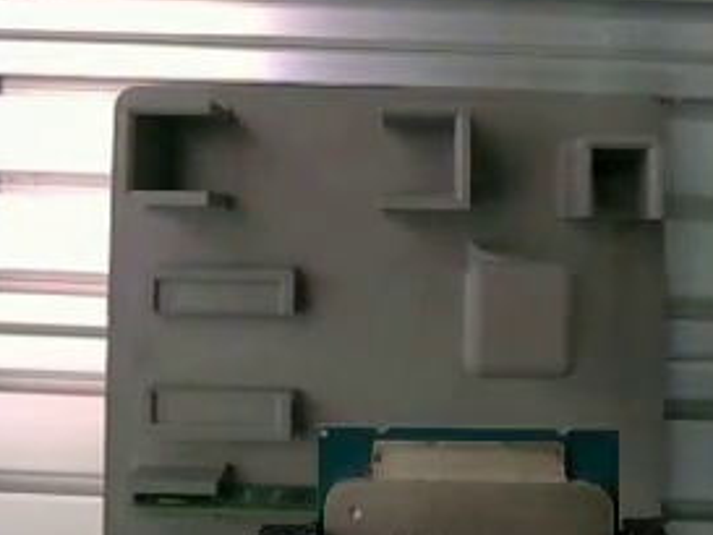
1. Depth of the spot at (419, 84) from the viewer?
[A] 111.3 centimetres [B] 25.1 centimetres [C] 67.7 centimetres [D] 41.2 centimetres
D
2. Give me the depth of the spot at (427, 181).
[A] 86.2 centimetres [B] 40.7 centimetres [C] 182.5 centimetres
B
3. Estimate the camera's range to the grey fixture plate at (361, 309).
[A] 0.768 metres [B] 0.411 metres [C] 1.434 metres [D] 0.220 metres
B
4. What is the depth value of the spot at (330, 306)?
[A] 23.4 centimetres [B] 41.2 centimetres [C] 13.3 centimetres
B
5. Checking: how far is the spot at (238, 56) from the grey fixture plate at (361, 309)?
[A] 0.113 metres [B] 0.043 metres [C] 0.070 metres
A
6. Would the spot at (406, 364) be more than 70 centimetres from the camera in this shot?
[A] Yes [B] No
B
